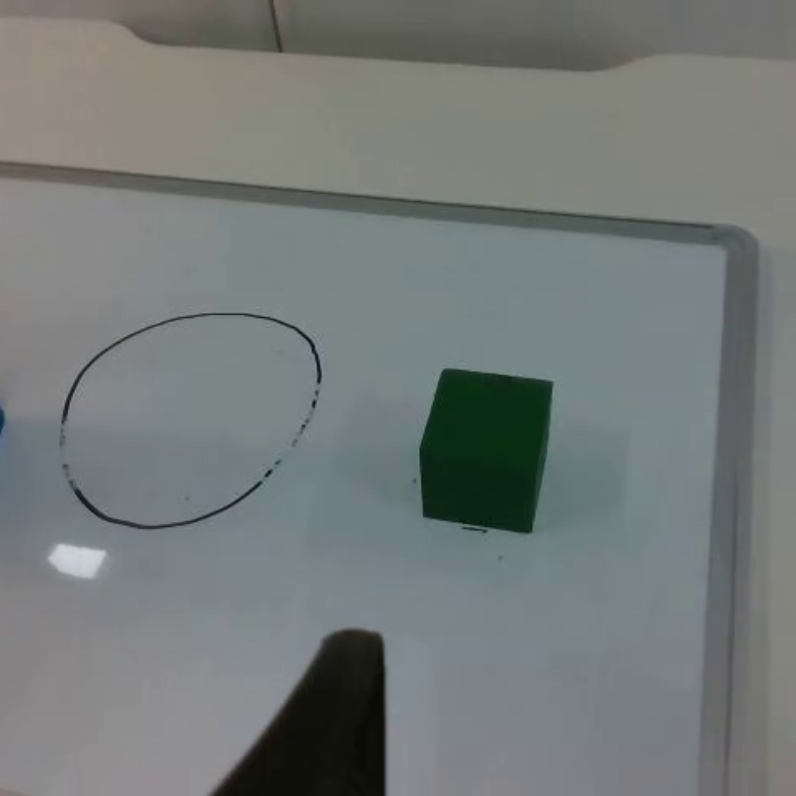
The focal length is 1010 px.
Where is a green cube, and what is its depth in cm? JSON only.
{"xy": [483, 451], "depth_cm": 40.8}
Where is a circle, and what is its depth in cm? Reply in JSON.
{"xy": [203, 398], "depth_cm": 50.7}
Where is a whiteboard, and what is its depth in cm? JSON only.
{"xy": [85, 654], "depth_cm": 41.6}
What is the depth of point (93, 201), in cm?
62.2
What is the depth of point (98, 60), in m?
0.738
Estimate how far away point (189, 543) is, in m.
0.449
